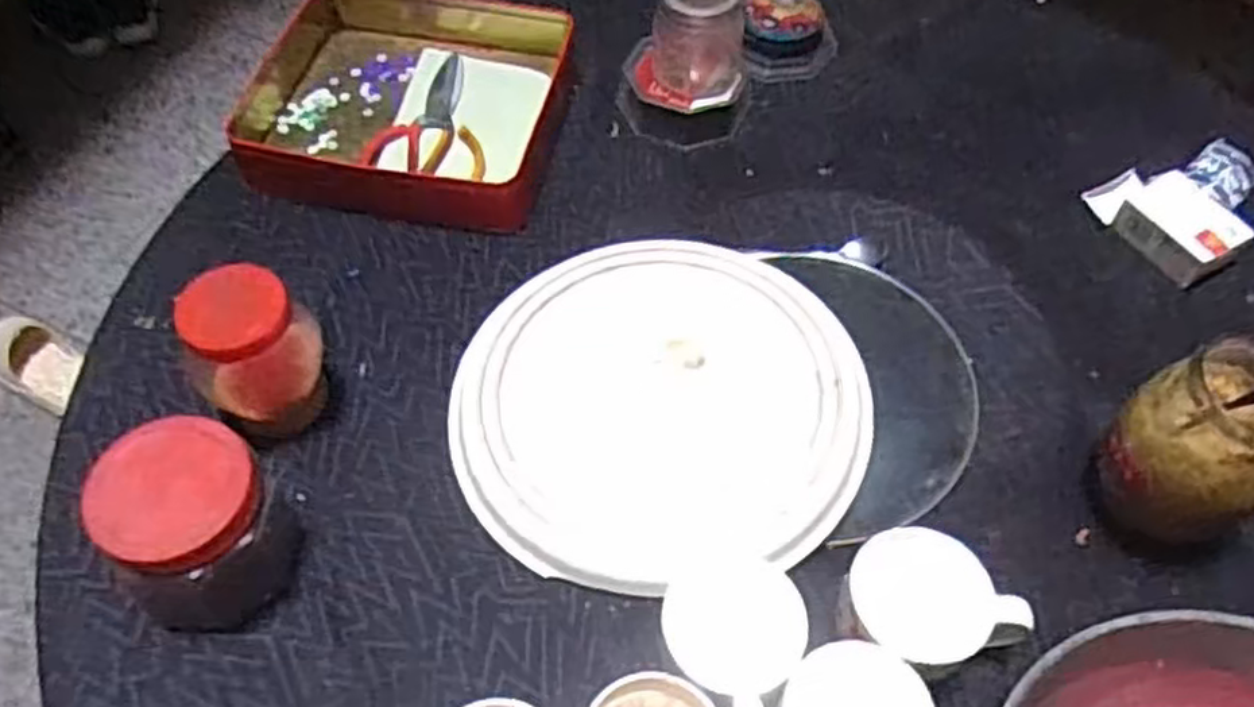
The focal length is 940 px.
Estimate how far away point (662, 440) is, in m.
0.681
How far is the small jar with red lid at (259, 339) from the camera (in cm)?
67.3
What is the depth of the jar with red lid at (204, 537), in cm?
60.3
